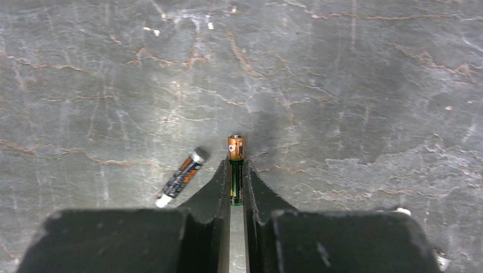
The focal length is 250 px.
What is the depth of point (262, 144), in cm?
15.1
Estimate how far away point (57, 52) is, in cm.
14.4
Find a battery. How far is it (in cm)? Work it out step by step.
Location: (237, 145)
Edge pixels: (236, 134), (239, 205)
Size in pixels = sqrt((239 - 236)^2 + (205 - 134)^2) = 71 px
Real size ≈ 4.3 cm
Distance from the camera = focal length * real size / size in pixels = 250 * 4.3 / 71 = 15.1 cm
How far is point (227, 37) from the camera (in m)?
0.140
